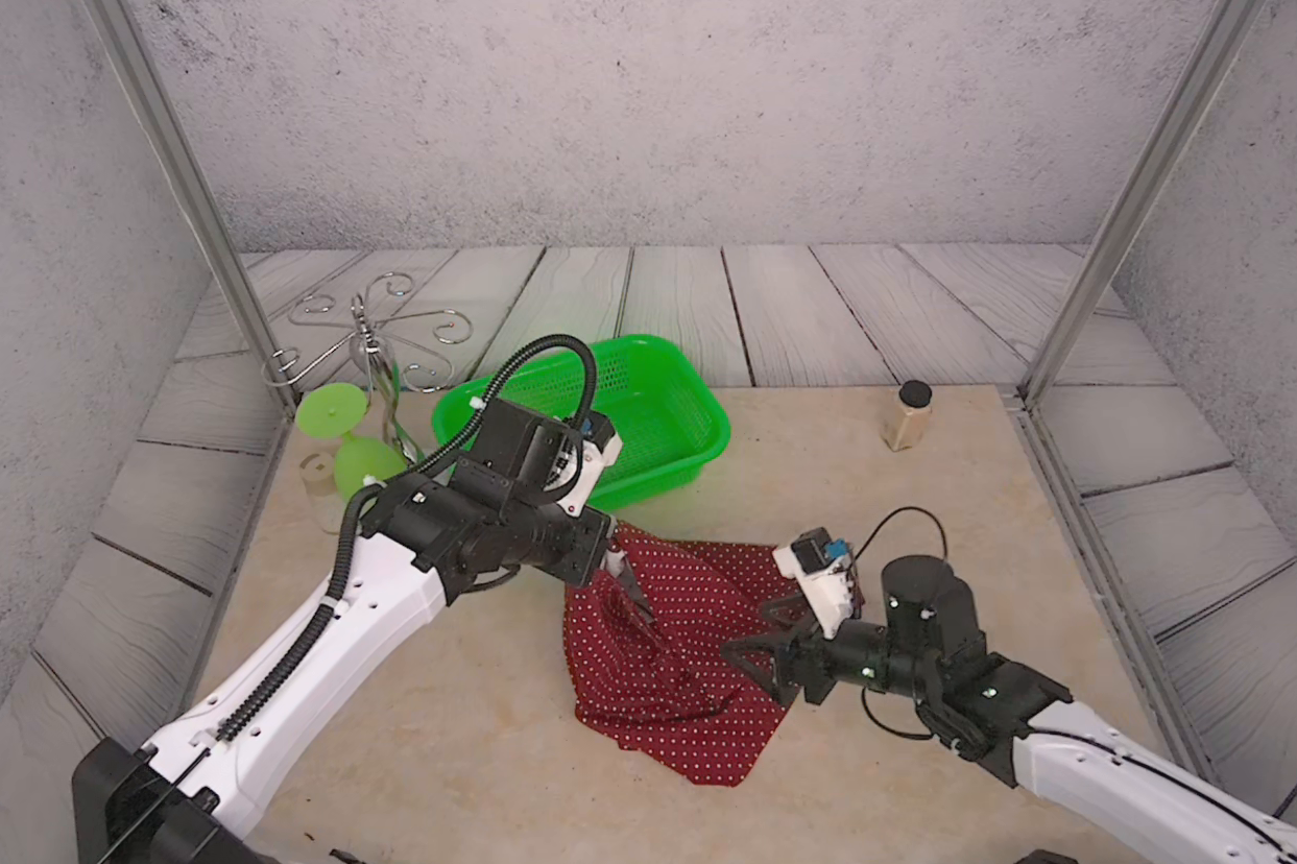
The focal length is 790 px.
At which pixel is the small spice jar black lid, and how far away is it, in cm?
(903, 432), 112.4 cm
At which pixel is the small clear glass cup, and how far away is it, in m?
(318, 477), 0.999 m
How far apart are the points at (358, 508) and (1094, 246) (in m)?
1.028
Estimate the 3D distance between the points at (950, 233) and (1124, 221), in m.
0.210
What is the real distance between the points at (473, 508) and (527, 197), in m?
0.607
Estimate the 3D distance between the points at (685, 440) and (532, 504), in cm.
54.6
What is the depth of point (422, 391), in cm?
86.1
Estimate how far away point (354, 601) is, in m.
0.481
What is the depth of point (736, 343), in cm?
120.8
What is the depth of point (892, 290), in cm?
114.1
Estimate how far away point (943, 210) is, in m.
1.041
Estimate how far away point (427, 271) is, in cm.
111.1
